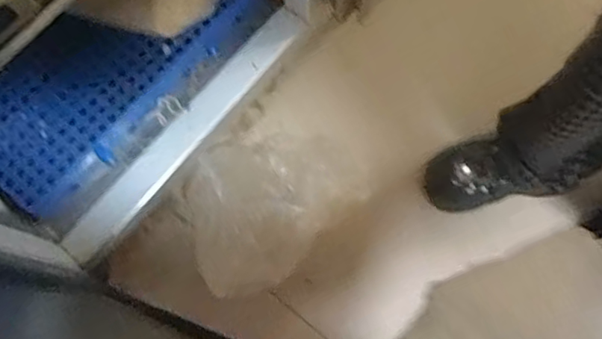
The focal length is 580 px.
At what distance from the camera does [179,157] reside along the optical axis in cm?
87.4

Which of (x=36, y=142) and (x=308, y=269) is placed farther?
(x=308, y=269)

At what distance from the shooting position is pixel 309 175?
3.060 feet

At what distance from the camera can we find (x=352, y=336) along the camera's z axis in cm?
93.0

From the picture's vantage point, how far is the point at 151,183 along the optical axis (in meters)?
0.86

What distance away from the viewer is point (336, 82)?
45.86 inches

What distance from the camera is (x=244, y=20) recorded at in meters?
0.96

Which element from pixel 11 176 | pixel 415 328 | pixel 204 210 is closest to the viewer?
pixel 415 328

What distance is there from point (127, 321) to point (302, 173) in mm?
342

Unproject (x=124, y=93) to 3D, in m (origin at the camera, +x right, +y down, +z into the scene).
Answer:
(-0.267, -0.115, 0.870)

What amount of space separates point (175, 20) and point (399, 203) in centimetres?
51.3

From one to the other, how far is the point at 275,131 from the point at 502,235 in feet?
1.47

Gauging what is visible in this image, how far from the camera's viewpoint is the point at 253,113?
1.09 m

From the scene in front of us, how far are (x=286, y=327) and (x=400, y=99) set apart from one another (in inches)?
19.78

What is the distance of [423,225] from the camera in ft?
3.44

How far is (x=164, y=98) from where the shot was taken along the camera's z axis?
0.90m

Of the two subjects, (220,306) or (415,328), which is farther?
(220,306)

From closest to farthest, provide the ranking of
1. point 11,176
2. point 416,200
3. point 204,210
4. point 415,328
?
point 415,328 → point 11,176 → point 204,210 → point 416,200

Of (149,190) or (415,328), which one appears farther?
(149,190)

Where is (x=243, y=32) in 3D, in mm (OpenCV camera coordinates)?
(-96, -231, 969)

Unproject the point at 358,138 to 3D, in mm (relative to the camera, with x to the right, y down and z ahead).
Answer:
(112, -60, 1119)

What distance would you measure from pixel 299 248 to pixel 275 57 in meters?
0.30

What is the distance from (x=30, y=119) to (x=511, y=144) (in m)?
0.74
